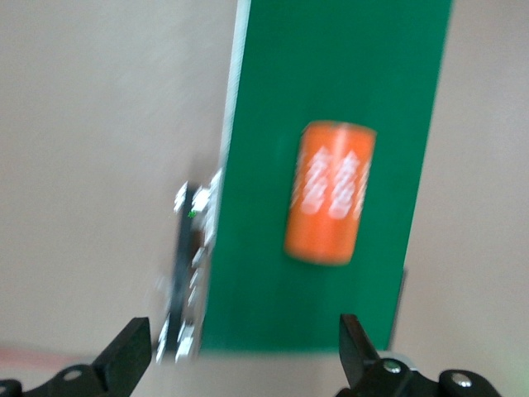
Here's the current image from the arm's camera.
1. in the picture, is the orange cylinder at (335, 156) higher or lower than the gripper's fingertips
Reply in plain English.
The orange cylinder at (335, 156) is higher in the picture.
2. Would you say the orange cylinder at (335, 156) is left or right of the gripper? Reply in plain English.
To center on the orange cylinder, the arm must translate right.
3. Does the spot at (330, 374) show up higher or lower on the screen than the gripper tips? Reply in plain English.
The spot at (330, 374) is lower in the picture.
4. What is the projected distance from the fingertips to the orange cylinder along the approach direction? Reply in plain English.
Along the gripper's pointing direction, the orange cylinder lies ahead of the fingertips by 4.9 cm.
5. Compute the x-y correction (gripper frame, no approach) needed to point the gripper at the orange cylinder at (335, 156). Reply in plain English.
Aligning the claw with the orange cylinder at (335, 156) in gripper coordinates takes 5.4 cm right and 8.7 cm up.
